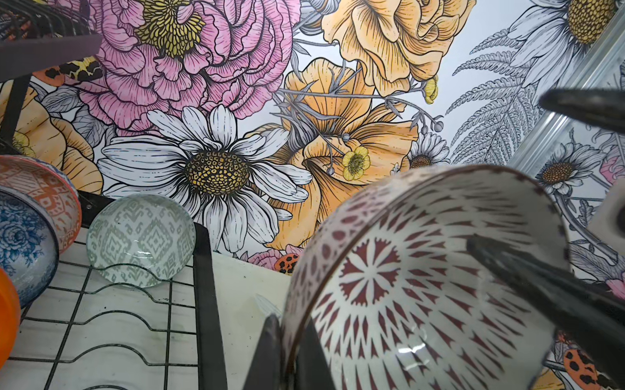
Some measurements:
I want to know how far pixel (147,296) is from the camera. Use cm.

Pixel (147,296) sits about 32.3 cm away.

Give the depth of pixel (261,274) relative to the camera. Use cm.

Roughly 52.4 cm from the viewpoint.

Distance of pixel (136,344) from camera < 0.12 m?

no

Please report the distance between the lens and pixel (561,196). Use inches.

I'd say 23.1 in.

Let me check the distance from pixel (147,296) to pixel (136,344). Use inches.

2.3 in or so.

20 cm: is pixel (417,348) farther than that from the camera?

no

